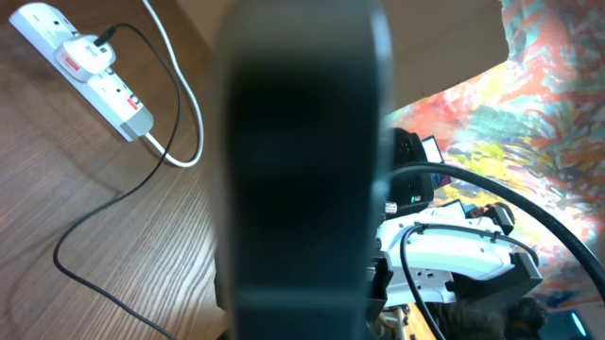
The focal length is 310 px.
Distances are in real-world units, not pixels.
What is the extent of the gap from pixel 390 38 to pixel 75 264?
760 mm

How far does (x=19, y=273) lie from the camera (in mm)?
300

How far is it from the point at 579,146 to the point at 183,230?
322.1 cm

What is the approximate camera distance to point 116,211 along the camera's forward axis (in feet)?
1.350

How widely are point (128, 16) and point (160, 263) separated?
0.452 metres

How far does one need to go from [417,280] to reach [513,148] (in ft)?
8.999

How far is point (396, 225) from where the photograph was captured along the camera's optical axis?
0.318 meters

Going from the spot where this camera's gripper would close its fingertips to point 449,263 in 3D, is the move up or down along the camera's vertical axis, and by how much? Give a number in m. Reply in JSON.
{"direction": "down", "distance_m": 0.069}

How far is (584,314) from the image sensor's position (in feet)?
11.014

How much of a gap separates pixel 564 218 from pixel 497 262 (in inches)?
137.91

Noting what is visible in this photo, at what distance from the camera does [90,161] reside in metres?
0.404

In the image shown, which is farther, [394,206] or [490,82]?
[490,82]

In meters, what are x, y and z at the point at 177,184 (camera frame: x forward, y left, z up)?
(0.525, 0.216, -0.024)

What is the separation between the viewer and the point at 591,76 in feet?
7.209

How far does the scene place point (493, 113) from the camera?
8.002 feet

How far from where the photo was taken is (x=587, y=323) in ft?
11.143

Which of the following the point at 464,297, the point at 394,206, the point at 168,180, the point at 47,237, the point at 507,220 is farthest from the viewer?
the point at 168,180

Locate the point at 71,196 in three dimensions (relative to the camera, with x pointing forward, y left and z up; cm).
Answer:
(36.6, 28.0, -3.2)

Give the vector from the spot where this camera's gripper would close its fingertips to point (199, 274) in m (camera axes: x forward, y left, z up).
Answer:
(0.405, 0.168, -0.136)

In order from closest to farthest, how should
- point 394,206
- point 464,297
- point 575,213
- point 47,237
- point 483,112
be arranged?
1. point 394,206
2. point 47,237
3. point 464,297
4. point 483,112
5. point 575,213

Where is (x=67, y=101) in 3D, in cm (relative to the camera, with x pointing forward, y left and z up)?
(40.5, 31.5, 9.3)

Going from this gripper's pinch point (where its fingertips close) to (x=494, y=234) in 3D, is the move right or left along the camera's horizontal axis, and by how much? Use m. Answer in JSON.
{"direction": "right", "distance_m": 0.223}

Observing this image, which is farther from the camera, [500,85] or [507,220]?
[500,85]

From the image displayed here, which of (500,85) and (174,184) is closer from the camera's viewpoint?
(174,184)

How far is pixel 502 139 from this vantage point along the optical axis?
2547 mm

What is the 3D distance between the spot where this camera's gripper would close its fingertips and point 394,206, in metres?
0.147

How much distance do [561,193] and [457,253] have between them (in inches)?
130.31
